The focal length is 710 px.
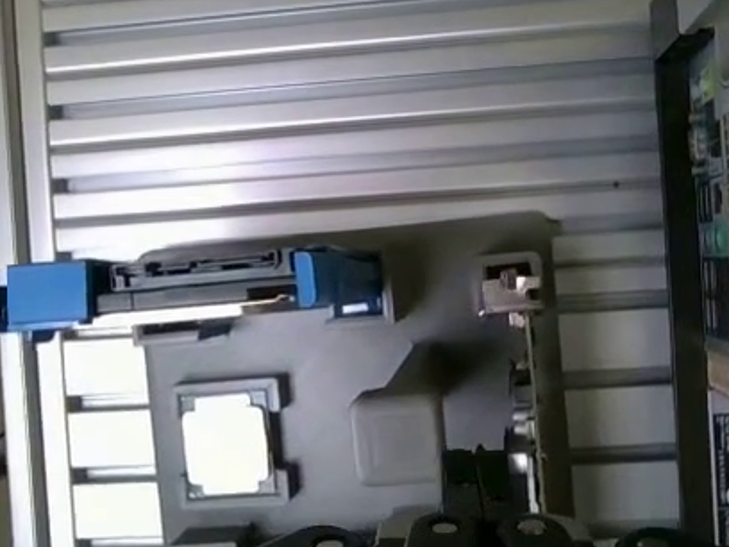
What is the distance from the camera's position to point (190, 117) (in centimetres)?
38.6

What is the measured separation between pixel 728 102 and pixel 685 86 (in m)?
0.049

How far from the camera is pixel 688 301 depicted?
1.075ft

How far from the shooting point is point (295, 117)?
37.6 cm

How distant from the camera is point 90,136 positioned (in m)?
0.395

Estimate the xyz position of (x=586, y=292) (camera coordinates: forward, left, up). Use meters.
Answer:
(0.350, -0.113, -0.010)

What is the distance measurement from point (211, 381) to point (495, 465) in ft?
0.824

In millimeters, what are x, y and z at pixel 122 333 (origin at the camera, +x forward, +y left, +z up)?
(398, 132, -33)

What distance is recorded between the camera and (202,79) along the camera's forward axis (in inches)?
15.13

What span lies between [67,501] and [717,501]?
1.121ft

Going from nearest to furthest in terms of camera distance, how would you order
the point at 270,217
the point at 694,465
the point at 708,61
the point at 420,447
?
1. the point at 420,447
2. the point at 708,61
3. the point at 694,465
4. the point at 270,217

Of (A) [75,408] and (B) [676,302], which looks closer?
(B) [676,302]

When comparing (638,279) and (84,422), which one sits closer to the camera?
(638,279)

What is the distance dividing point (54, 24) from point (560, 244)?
0.979 ft

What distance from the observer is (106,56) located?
0.393 m

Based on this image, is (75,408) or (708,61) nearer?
(708,61)

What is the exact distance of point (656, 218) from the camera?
34.4cm

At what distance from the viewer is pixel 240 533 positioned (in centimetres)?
36.2

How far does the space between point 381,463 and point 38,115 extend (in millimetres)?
293

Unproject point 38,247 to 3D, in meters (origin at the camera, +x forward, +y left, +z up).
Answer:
(0.400, 0.178, 0.014)

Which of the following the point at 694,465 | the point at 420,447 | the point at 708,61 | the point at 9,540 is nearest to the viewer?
the point at 420,447

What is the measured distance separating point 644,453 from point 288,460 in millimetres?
182

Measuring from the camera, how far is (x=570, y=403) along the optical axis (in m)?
0.352
